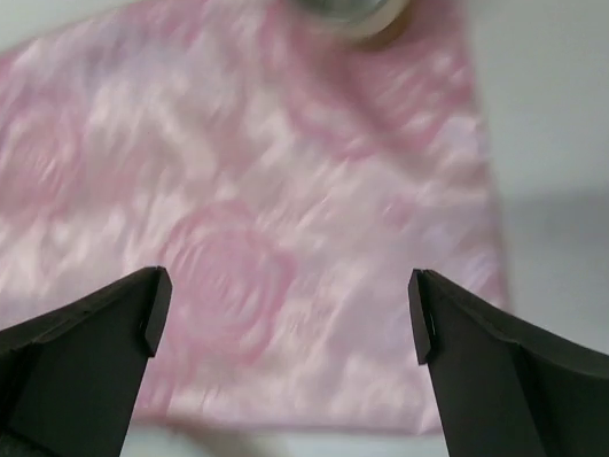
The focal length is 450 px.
Estimate depth: point [217, 288].
[1] 38 centimetres
[2] 58 centimetres
[3] 88 centimetres
[4] 134 centimetres
1

Distance between point [141, 276] and point [547, 115] please
[1] 27 centimetres
[2] 48 centimetres
[3] 15 centimetres
[4] 8 centimetres
1

dist point [217, 288] to point [37, 403]?
[1] 14 centimetres
[2] 30 centimetres
2

Which one is closer up, point [364, 168] or point [141, 276]?
[1] point [141, 276]
[2] point [364, 168]
1

What's the spatial distance between point [364, 168] and point [129, 256]?
[1] 15 centimetres
[2] 23 centimetres
2

How far is point [547, 115] from where the picture was taken?
[1] 12 centimetres
[2] 18 centimetres
[3] 28 centimetres
3

Out of point [37, 403] and point [129, 256], which one is the farther away?
[1] point [129, 256]
[2] point [37, 403]
1

how far away is point [137, 79] from the camera in this shot
[1] 37 centimetres
[2] 18 centimetres
[3] 77 centimetres
1

